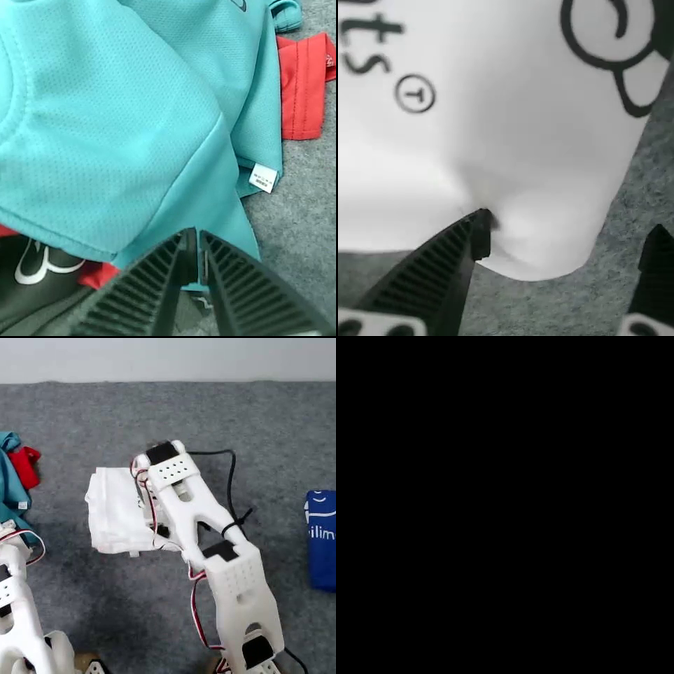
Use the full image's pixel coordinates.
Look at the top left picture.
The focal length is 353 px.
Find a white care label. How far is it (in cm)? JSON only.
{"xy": [263, 178], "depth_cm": 19.3}
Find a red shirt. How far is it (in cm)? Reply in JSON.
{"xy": [305, 83], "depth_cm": 21.0}
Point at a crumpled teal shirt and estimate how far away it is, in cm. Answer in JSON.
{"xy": [108, 108], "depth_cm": 12.0}
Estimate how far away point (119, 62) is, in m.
0.128
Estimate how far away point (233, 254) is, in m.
0.113
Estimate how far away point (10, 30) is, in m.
0.110
